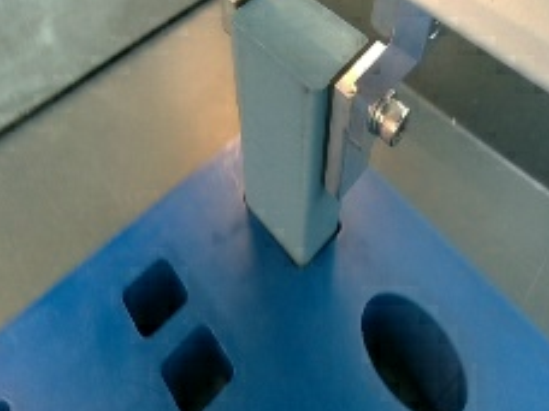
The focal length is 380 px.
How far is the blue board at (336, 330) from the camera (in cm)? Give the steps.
Physical size ≈ 21.9 cm
Edges: (3, 330), (535, 330)
Size in pixels = 535 − 3 = 532 px
Depth = focal length × physical size ÷ size in pixels = 380 × 21.9 ÷ 532 = 15.6 cm
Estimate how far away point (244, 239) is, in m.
0.174
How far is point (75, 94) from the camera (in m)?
0.298
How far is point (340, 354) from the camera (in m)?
0.149
